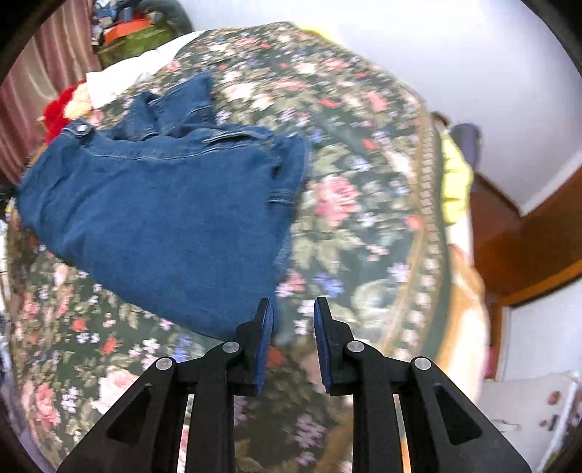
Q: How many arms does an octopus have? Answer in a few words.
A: Eight arms.
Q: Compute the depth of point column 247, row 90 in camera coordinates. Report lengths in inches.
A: 10.9
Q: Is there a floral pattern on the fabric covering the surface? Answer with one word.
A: Yes
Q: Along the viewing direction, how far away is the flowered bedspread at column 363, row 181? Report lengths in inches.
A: 9.2
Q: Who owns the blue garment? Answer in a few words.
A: Can't tell from the photo.
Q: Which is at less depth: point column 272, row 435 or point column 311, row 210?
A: point column 272, row 435
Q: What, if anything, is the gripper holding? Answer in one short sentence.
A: The gripper doesn't appear to be holding anything.
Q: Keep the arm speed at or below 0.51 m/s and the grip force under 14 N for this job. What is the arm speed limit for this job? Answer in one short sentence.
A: The arm speed limit is 0.51 m/s.
